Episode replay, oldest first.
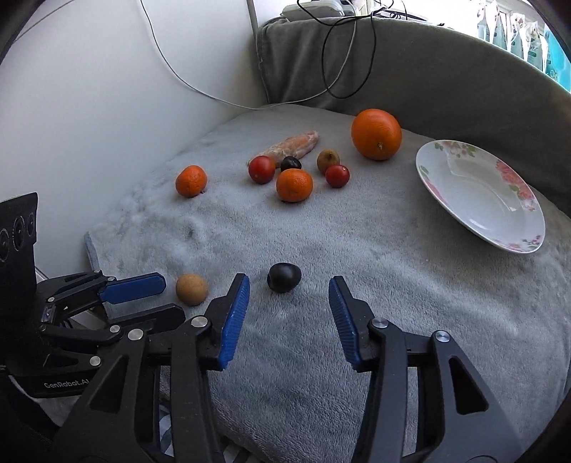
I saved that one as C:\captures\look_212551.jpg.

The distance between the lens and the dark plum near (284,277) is 14.2 cm.
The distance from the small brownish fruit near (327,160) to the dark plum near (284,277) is 14.7 cm.
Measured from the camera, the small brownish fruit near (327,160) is 23.2 cm away.
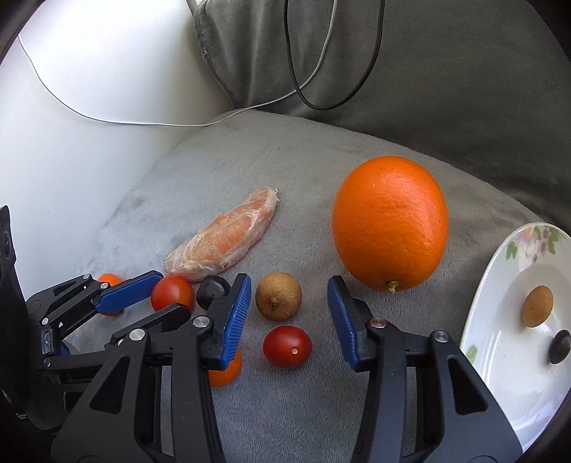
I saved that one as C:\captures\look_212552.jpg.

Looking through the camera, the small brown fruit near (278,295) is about 10.9 cm away.
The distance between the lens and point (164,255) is 17.1 cm.
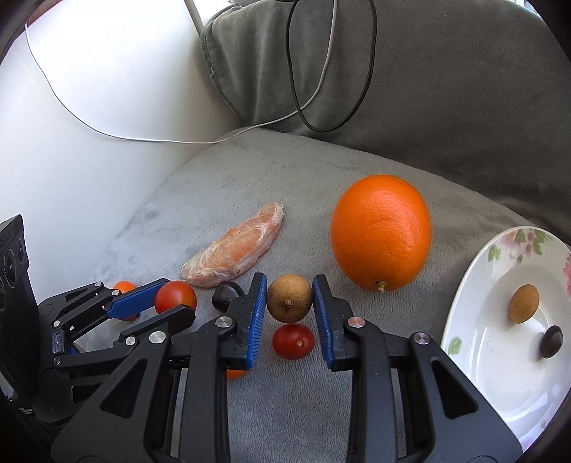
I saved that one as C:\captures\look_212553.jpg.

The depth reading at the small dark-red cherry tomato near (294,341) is 11.1 cm.
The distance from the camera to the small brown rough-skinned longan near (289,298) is 10.8 cm.
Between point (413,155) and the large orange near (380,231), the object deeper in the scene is point (413,155).
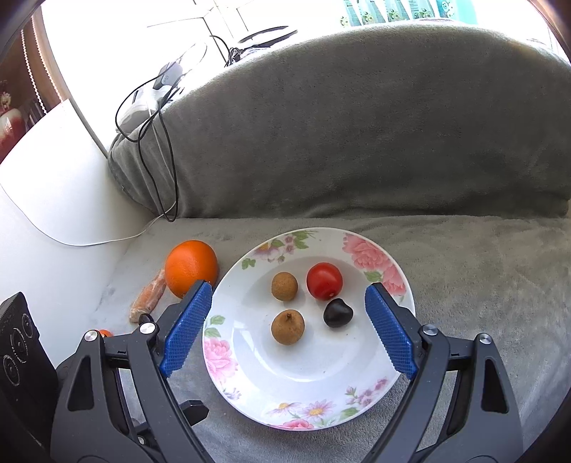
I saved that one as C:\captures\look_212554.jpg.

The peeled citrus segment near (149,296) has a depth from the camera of 25.8 cm.
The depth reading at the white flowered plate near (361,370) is 12.4 cm.
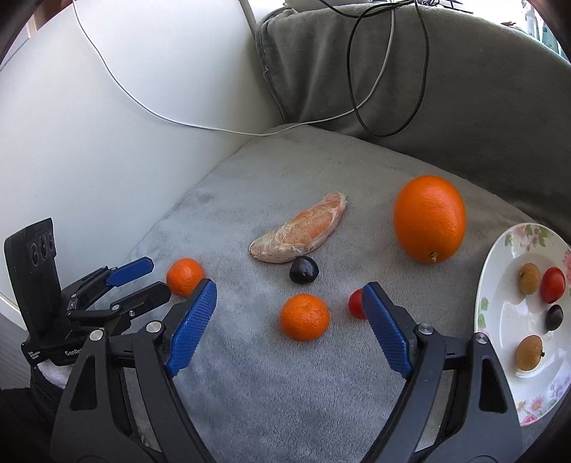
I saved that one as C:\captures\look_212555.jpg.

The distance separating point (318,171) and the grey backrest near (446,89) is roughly 18.8 cm.
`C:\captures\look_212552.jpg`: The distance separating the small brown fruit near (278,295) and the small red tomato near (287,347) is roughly 2.7 cm.
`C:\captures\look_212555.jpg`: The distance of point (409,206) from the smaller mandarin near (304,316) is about 10.8 cm.
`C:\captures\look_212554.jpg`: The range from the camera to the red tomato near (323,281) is 17.4 cm.
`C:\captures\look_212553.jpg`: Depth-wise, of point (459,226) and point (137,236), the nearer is point (459,226).
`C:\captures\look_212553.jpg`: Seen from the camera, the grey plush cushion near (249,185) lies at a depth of 23.2 cm.
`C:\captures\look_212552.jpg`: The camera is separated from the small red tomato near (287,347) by 9.4 cm.
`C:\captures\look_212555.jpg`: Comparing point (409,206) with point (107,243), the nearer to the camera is point (409,206).
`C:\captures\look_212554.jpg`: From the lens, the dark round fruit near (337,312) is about 15.8 cm away.
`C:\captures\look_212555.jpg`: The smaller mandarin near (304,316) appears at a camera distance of 14.0 cm.
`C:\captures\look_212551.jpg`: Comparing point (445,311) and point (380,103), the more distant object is point (380,103).
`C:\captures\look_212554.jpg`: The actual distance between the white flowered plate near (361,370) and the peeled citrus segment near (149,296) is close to 28.2 cm.
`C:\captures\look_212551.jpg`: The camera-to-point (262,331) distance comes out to 13.2 cm.
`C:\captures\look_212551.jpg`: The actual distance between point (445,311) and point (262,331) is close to 12.9 cm.
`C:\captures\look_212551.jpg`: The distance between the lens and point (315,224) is 19.4 cm.
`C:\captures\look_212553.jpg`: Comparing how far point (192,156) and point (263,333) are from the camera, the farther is point (192,156).
